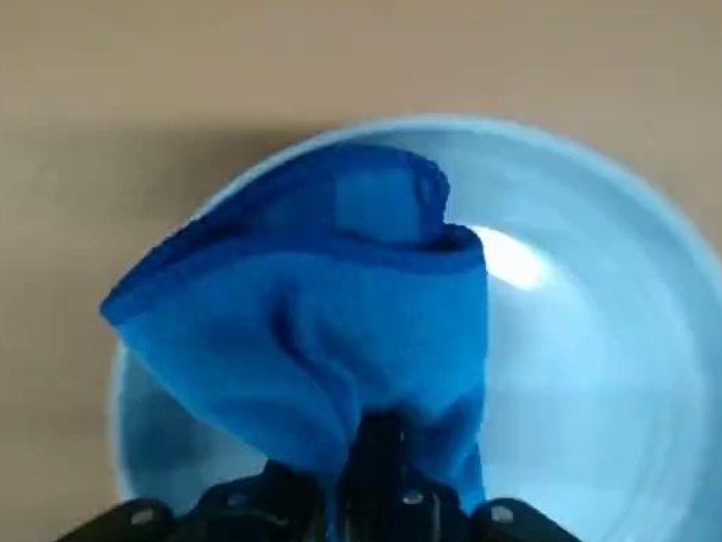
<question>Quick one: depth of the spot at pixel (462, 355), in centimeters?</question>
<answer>14.6cm</answer>
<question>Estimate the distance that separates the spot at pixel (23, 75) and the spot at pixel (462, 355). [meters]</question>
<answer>0.167m</answer>
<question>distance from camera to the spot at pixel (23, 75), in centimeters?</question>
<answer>17.5cm</answer>
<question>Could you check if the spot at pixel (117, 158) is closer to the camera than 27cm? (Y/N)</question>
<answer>Y</answer>
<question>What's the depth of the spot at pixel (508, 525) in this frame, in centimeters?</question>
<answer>9.1cm</answer>
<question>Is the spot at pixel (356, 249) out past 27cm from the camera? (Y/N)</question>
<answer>N</answer>
